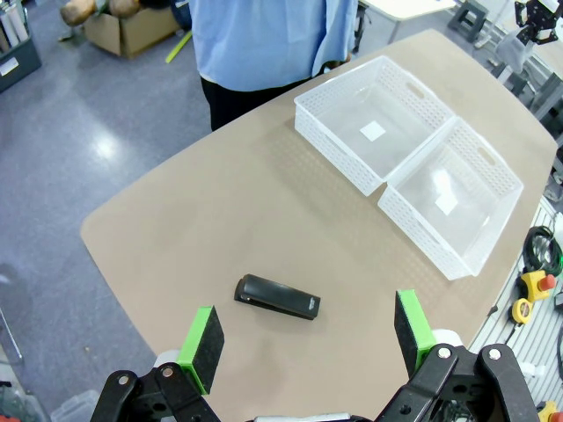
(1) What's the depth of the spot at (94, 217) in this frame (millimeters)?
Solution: Around 470 mm.
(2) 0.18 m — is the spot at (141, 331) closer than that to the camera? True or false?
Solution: False
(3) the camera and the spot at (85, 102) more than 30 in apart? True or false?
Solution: True
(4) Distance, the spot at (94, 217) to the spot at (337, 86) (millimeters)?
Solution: Approximately 511 mm.
